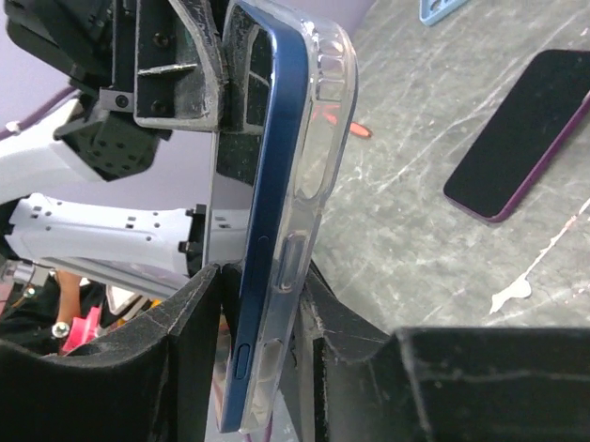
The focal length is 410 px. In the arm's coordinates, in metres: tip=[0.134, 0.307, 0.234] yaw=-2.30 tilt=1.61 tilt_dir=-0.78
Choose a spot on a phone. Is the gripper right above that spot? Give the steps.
Phone: pixel (565, 79)
Spot straight below the gripper: (565, 406)
Error right in the image ≈ 0.112 m
Error up in the image ≈ 0.212 m
Image right, in the arm's axes = (cos(yaw), sin(yaw)) = (cos(-2.30), sin(-2.30)) = (-0.666, -0.746)
Image up, in the arm's axes = (-sin(yaw), cos(yaw)) = (0.746, -0.666)
Move = error right × image right + error up × image up = 0.112 × (-0.666, -0.746) + 0.212 × (0.746, -0.666) = (0.084, -0.225) m
New position = tip + move = (0.134, 0.307) + (0.084, -0.225) = (0.218, 0.082) m
Length of the move = √(0.084² + (-0.225)²) = 0.240 m
Lined up (within 0.02 m)? 0.240 ≥ 0.02, so no
